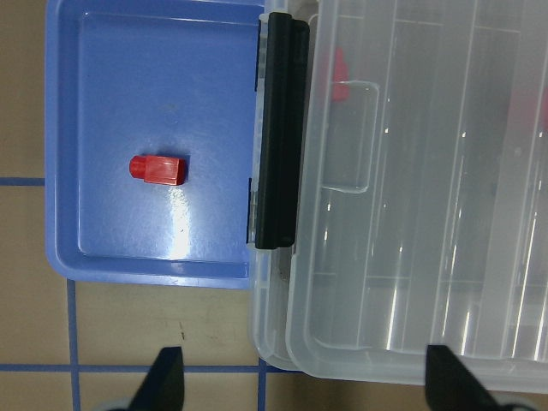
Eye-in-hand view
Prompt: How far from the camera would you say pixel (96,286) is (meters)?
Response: 0.492 meters

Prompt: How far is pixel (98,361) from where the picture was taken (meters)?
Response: 0.504 meters

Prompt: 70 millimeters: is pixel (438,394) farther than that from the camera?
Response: yes

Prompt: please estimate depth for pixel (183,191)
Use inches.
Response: 18.9 inches

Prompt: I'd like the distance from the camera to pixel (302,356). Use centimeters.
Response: 32.8 centimeters

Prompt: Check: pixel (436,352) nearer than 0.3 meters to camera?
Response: yes

